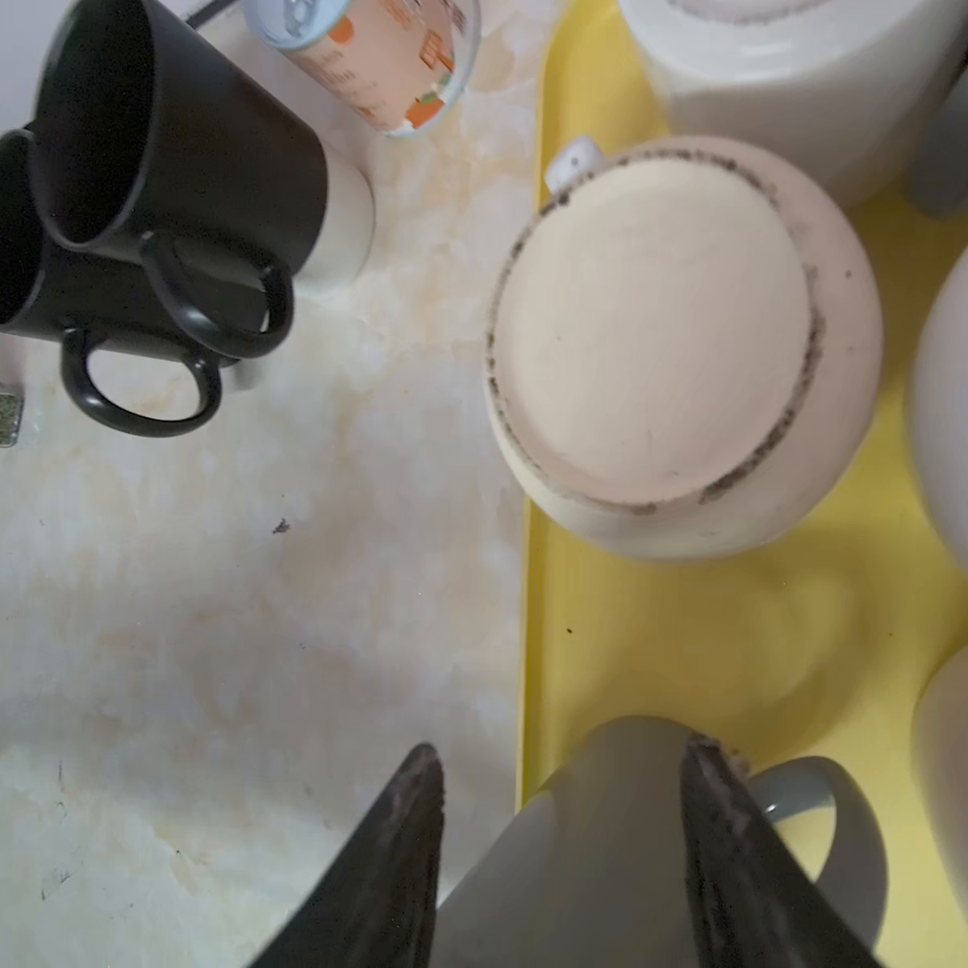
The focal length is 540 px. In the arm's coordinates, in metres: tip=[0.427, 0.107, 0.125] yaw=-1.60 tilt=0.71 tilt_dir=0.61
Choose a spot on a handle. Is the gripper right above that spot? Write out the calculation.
Handle: at (82, 340)
Where the gripper would land: (692, 637)
Offset right in the picture: about -0.250 m
Offset up in the picture: about 0.112 m
Picture right, in the arm's axes = (cos(yaw), sin(yaw)) = (cos(-1.60), sin(-1.60)) = (-0.029, -1.000)
Picture up, in the arm's axes = (-sin(yaw), cos(yaw)) = (1.000, -0.029)
Move = offset right * picture right + offset up * picture up = -0.250 * (-0.029, -1.000) + 0.112 * (1.000, -0.029) = (0.119, 0.247) m
New position = tip + move = (0.427, 0.107) + (0.119, 0.247) = (0.546, 0.354) m
Length of the move = sqrt(0.119^2 + 0.247^2) = 0.274 m
Lined up (within 0.02 m)? 0.274 >= 0.02, so no
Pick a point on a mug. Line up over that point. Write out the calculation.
Mug: at (179, 169)
Where the gripper would land: (692, 637)
Offset right in the picture: about -0.148 m
Offset up in the picture: about 0.150 m
Picture right, in the arm's axes = (cos(yaw), sin(yaw)) = (cos(-1.60), sin(-1.60)) = (-0.029, -1.000)
Picture up, in the arm's axes = (-sin(yaw), cos(yaw)) = (1.000, -0.029)
Move = offset right * picture right + offset up * picture up = -0.148 * (-0.029, -1.000) + 0.150 * (1.000, -0.029) = (0.154, 0.144) m
New position = tip + move = (0.427, 0.107) + (0.154, 0.144) = (0.581, 0.251) m
Length of the move = sqrt(0.154^2 + 0.144^2) = 0.211 m
Lined up already (within 0.02 m)? 0.211 >= 0.02, so no
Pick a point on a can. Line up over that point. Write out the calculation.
Can: at (389, 52)
Where the gripper would land: (692, 637)
Offset right in the picture: about -0.105 m
Offset up in the picture: about 0.212 m
Picture right, in the arm's axes = (cos(yaw), sin(yaw)) = (cos(-1.60), sin(-1.60)) = (-0.029, -1.000)
Picture up, in the arm's axes = (-sin(yaw), cos(yaw)) = (1.000, -0.029)
Move = offset right * picture right + offset up * picture up = -0.105 * (-0.029, -1.000) + 0.212 * (1.000, -0.029) = (0.215, 0.099) m
New position = tip + move = (0.427, 0.107) + (0.215, 0.099) = (0.642, 0.206) m
Length of the move = sqrt(0.215^2 + 0.099^2) = 0.237 m
Lined up already (within 0.02 m)? 0.237 >= 0.02, so no
